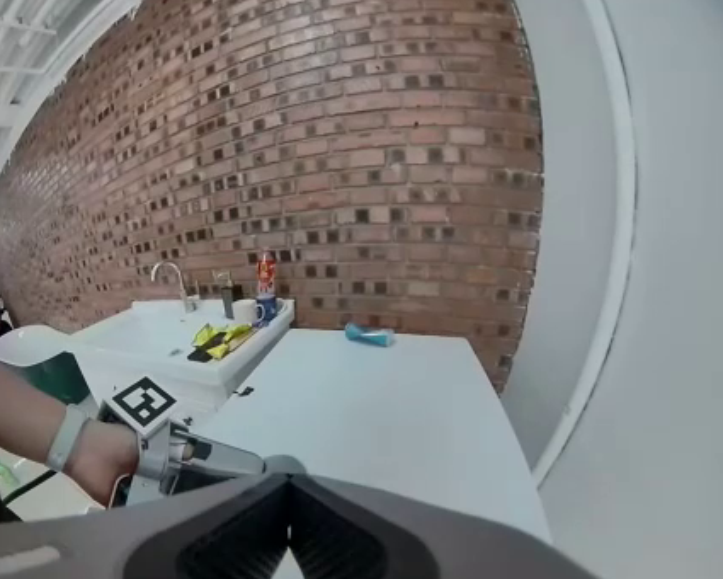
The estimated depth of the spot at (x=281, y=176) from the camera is 0.879 m.
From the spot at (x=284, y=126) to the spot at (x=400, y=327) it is 0.819 m.
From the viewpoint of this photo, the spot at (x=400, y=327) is 0.963 m away.
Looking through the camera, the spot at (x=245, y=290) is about 1.007 m away.
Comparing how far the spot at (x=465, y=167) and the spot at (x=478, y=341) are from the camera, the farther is the spot at (x=478, y=341).
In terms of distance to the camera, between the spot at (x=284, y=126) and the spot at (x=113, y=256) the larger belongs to the spot at (x=113, y=256).
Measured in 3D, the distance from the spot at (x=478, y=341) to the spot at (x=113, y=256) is 1.863 m.
